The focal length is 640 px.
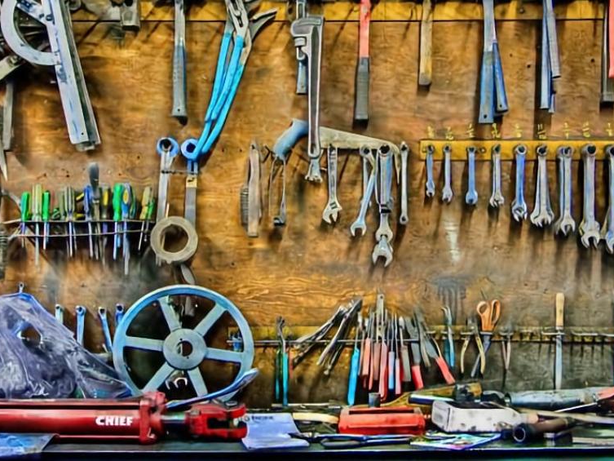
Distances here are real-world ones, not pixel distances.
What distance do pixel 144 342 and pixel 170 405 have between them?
0.25 meters

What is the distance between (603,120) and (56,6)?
1955mm

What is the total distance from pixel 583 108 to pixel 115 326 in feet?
6.07

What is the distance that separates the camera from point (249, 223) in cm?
223

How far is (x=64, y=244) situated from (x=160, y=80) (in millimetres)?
688

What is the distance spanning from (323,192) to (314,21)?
588 mm

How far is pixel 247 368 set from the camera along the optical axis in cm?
216

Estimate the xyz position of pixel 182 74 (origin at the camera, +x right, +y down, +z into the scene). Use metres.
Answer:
(-0.44, -0.55, 2.23)

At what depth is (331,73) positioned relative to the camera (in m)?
2.33

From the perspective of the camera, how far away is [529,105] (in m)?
2.38

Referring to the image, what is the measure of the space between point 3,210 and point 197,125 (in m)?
0.77

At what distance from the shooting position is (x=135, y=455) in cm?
173

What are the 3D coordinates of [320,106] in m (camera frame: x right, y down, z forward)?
(0.05, -0.45, 2.32)

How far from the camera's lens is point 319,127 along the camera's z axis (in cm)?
228

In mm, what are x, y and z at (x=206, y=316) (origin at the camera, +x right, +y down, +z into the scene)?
(-342, 292, 2161)

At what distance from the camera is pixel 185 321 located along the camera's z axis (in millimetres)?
2224

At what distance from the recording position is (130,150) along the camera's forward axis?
228 cm

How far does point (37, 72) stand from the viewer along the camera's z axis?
7.32ft
